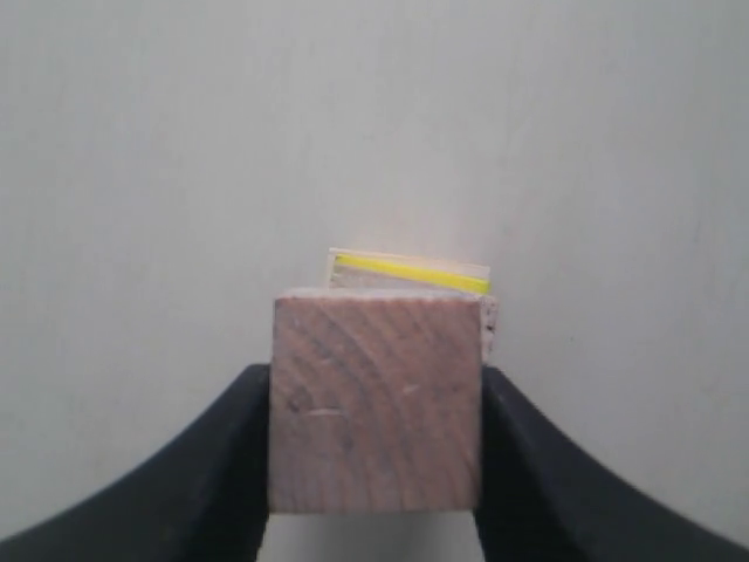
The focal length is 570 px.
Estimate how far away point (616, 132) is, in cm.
36.2
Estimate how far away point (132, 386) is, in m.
0.364
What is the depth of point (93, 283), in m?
0.372
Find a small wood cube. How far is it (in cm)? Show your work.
Position in the image: (376, 368)
Endpoints: (270, 400), (478, 402)
Apparent size = sqrt((478 - 270)**2 + (402 - 400)**2) = 208 px
Actual size ~ 3.8 cm
Depth = focal length * actual size / apparent size = 570 * 3.8 / 208 = 10.4 cm
